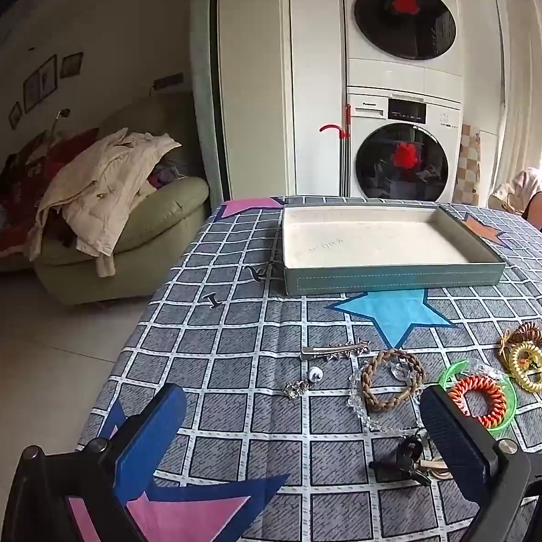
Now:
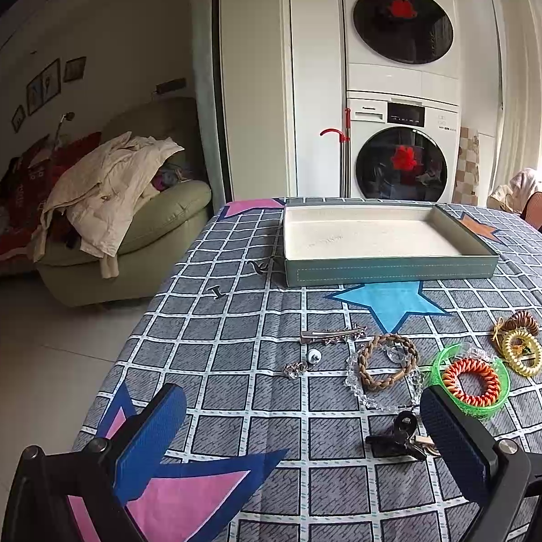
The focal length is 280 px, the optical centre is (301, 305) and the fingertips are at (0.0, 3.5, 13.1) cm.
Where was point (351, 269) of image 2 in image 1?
[354, 277]
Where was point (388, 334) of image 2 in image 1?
[393, 350]
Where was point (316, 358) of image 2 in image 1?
[318, 376]
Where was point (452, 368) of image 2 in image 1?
[459, 386]
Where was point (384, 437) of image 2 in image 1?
[388, 463]
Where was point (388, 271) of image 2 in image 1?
[392, 279]
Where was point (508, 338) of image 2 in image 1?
[515, 352]
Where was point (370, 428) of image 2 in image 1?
[373, 451]
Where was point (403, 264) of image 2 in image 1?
[407, 271]
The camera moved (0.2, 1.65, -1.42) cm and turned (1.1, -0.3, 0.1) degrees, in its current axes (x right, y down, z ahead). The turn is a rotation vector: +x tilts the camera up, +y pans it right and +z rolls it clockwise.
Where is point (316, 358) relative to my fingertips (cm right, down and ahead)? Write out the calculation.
Match in image 1: (318, 376)
Lens distortion: small
Without the rotation = (318, 376) rotated by (-1.1, 0.3, -0.1) degrees = (320, 382)
Shift in y = 382 − 358 = 24 px
Pixels from centre = 382 − 305 = 77 px
Depth = (focal length × move down − pixels from centre × move ahead) ÷ shift = (280 × 1.65 − 77 × (-1.42)) ÷ 24 = (462 − (-109.34)) ÷ 24 = 571.34 ÷ 24 = 23.8 cm
Right of the camera = (x − centre x) × depth ÷ focal length = (316 − 301) × 23.8 ÷ 280 = 1.3 cm
Down from the camera = (y − centre y) × depth ÷ focal length = (358 − 305) × 23.8 ÷ 280 = 4.5 cm
Offset = (right, down, depth) − fingertips = (1.3, 4.5, 23.8) − (0.0, 3.5, 13.1) = (1.3, 1.0, 10.7) cm
Would the fingertips close on that exact spot? no
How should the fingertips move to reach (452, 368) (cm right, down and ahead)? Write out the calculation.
Match in image 1: (459, 386)
Lens distortion: too large to triangulate
Estimated depth ≈ 20.7 cm
Right of the camera ≈ 12.7 cm
Down from the camera ≈ 5.3 cm
Offset = (right, down, depth) − fingertips = (12.7, 5.3, 20.7) − (0.0, 3.5, 13.1) = (12.7, 1.8, 7.6) cm
Would the fingertips close on that exact spot? no
